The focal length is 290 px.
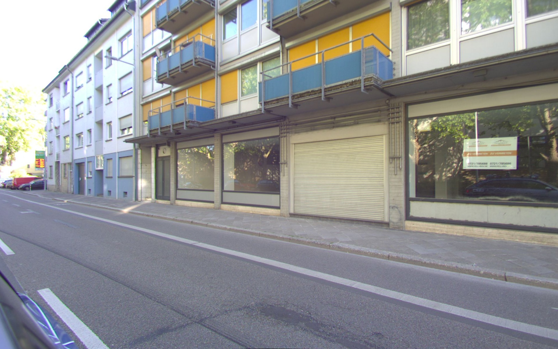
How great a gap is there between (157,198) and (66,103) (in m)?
22.3

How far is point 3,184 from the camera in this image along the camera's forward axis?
186 feet

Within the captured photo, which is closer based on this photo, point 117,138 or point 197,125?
point 197,125

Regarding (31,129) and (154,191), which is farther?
(31,129)

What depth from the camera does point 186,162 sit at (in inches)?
641

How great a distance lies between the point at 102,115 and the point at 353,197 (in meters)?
22.6

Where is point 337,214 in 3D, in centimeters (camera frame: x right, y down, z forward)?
(200, 126, 922)

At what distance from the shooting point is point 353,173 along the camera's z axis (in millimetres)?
8885

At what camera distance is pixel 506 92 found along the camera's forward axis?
21.0 feet

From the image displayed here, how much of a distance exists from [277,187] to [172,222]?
11.8 m

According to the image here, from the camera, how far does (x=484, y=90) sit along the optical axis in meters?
6.70

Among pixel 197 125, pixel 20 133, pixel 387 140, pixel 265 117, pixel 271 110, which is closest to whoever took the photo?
pixel 387 140

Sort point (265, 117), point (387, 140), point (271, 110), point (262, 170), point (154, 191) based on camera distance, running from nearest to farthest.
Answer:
point (387, 140)
point (271, 110)
point (265, 117)
point (154, 191)
point (262, 170)

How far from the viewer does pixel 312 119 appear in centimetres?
981

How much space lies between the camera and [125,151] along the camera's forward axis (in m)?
20.0

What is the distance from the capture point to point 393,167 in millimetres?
7964

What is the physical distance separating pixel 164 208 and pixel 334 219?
30.6 ft

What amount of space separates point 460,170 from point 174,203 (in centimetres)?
1443

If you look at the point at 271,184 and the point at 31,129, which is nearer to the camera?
the point at 271,184

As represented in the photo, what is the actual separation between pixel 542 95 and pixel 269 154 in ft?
54.4

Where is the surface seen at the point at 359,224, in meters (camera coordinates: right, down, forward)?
(2.53, 1.47, 8.67)

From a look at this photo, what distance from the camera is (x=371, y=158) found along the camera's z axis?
27.9ft

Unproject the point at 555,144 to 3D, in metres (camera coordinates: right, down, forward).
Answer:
(13.60, -1.37, 14.04)
